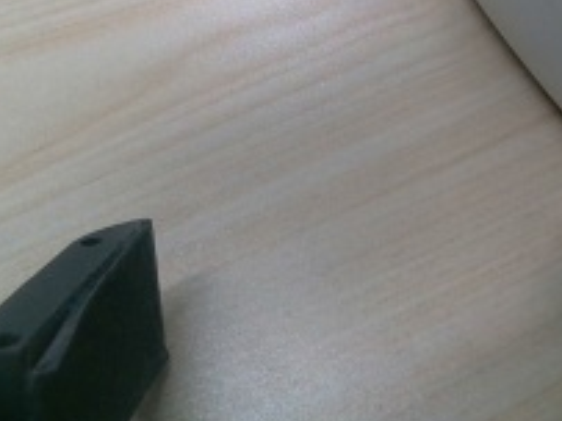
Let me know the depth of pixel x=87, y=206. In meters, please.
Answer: 0.123 m
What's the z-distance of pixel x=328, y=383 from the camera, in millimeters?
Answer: 104 mm
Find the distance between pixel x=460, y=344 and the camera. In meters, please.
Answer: 0.106 m
